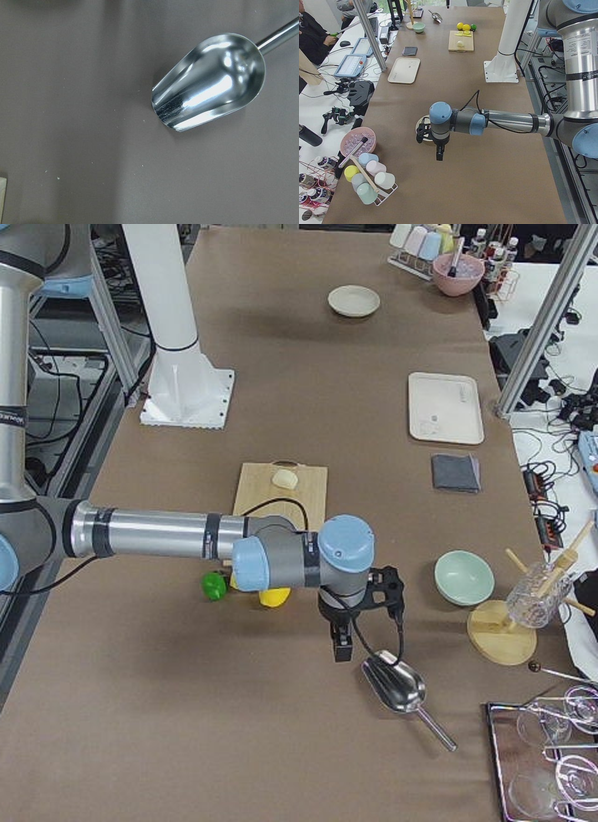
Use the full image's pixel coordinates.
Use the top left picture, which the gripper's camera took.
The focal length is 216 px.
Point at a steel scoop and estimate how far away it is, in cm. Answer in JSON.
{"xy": [210, 84], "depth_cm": 28.3}
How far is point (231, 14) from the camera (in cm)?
30.8
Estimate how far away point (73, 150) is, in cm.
29.9
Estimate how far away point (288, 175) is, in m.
0.31
